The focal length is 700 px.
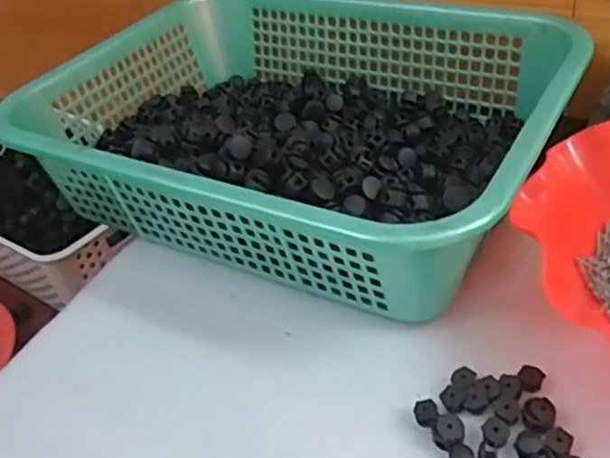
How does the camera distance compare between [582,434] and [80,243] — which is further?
[80,243]

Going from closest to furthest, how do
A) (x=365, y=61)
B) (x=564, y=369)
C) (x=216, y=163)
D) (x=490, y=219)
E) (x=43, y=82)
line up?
(x=490, y=219) < (x=564, y=369) < (x=216, y=163) < (x=43, y=82) < (x=365, y=61)

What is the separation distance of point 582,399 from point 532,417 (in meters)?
0.034

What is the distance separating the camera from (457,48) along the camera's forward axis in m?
0.584

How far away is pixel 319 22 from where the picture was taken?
0.642m

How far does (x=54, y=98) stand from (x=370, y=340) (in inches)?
12.81

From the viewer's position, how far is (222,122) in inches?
21.41

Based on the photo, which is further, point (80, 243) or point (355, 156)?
point (80, 243)

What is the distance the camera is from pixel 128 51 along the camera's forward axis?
623 mm

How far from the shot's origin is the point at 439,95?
599 mm

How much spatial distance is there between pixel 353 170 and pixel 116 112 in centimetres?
25.9

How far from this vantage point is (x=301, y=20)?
65.3cm

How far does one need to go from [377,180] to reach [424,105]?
6.23 inches

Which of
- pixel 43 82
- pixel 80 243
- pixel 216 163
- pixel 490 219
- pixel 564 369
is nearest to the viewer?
pixel 490 219

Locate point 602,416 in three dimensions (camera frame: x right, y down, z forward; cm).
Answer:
(15.7, 9.9, 37.1)

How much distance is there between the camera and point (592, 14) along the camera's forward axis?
0.548m

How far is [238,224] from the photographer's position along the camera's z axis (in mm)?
444

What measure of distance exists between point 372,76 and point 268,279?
10.23 inches

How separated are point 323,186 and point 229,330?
10.8 centimetres

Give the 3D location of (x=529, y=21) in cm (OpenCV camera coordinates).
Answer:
(17.7, -16.4, 53.6)

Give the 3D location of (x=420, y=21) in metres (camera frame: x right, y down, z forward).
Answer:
(0.100, -0.180, 0.591)

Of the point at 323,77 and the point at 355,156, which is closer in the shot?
the point at 355,156

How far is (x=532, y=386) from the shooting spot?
1.276 feet
